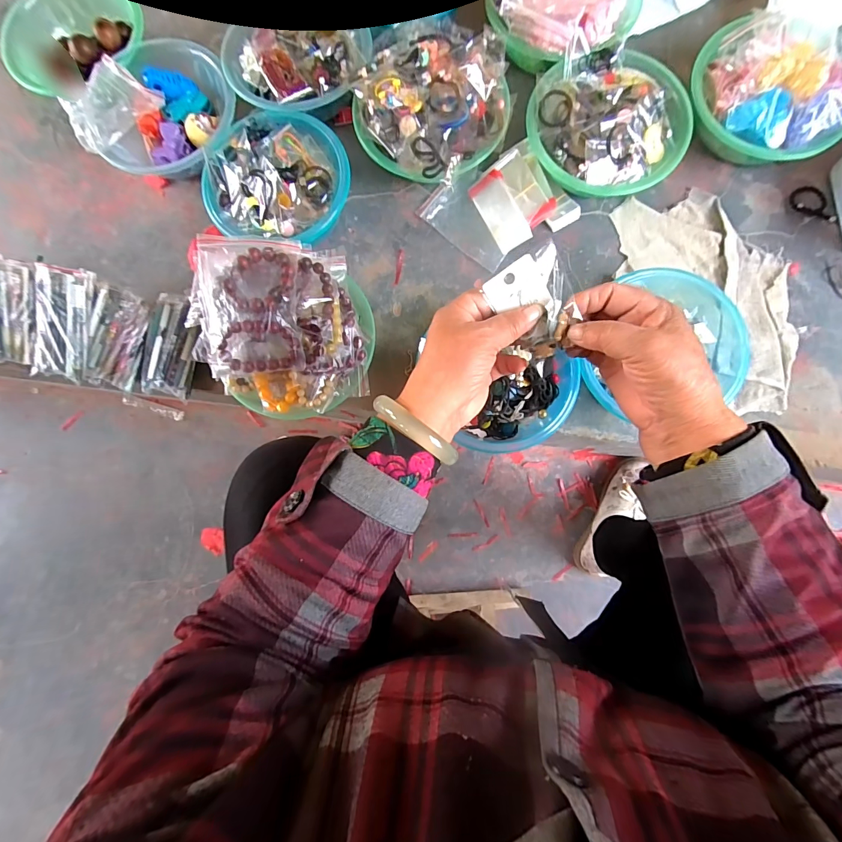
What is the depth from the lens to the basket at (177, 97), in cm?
63.6
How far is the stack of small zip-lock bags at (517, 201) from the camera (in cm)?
62.1
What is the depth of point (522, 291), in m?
0.284
